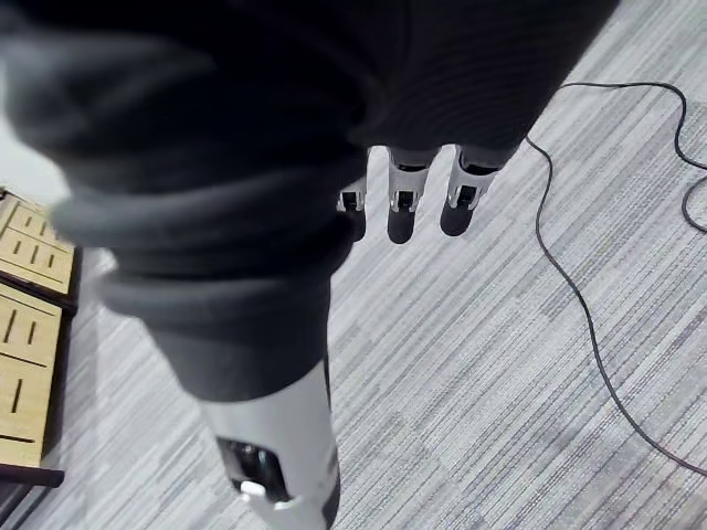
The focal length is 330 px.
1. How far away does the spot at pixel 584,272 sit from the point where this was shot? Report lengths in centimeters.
about 57.2 cm
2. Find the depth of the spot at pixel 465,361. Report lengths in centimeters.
about 59.6 cm
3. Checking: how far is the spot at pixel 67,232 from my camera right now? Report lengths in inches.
about 2.6 in
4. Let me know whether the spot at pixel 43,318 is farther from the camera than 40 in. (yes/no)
yes
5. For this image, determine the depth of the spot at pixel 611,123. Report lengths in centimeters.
about 67.3 cm
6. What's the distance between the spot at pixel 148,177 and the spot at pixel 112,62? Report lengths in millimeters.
about 24 mm
